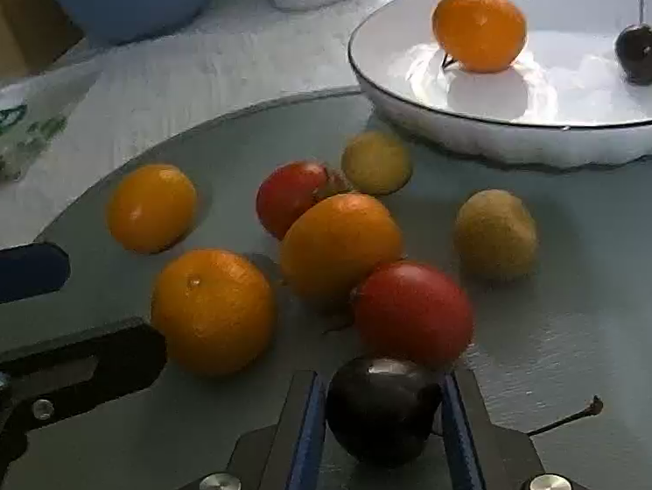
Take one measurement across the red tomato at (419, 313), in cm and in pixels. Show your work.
Physical size: about 3.2 cm
Edge pixels: (353, 297), (472, 326)
Apparent size = sqrt((472 - 353)^2 + (326 - 297)^2) = 122 px
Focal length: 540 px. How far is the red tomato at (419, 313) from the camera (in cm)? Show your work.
Distance from the camera = focal length * physical size / apparent size = 540 * 3.2 / 122 = 14.2 cm
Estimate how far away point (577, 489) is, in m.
0.08
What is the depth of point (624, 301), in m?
0.15
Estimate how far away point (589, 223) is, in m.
0.17
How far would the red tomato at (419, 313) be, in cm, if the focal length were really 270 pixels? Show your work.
Distance from the camera = focal length * physical size / apparent size = 270 * 3.2 / 122 = 7.1 cm
